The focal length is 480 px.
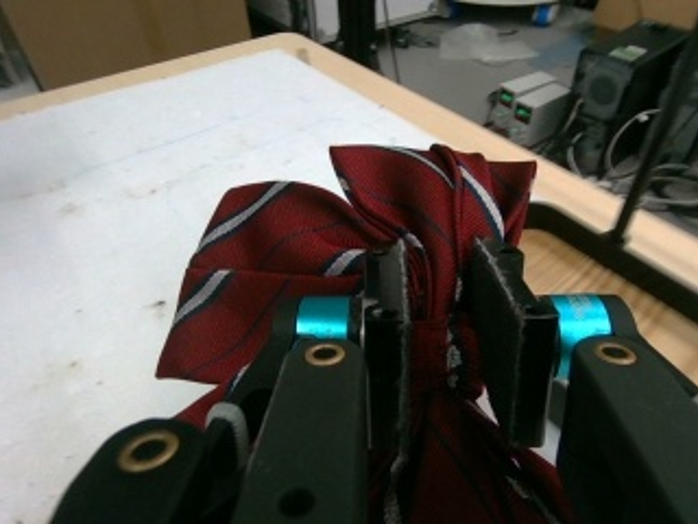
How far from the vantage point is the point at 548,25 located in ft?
8.12

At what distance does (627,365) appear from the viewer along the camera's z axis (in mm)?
61

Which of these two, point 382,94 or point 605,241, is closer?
point 605,241

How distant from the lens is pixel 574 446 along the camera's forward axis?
0.07m

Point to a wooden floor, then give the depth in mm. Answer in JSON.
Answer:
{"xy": [594, 271], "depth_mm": 259}

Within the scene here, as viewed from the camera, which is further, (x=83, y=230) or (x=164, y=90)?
(x=164, y=90)

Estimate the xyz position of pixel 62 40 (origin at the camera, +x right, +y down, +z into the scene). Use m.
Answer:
(-0.907, -0.705, 1.582)

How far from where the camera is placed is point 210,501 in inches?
2.22

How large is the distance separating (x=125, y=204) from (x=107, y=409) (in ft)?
0.55

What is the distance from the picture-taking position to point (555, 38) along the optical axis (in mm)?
2327

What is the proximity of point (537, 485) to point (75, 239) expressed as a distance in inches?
12.79

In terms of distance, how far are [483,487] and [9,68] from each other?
222.1 centimetres

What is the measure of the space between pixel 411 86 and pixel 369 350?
2.05 metres

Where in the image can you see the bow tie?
[286, 234]

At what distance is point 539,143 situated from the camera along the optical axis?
1577mm

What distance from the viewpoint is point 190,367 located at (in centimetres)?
12.9

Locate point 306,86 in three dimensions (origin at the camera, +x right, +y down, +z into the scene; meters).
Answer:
(-0.042, -0.177, 0.481)

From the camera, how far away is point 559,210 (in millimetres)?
268

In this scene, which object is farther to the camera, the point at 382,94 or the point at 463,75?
the point at 463,75
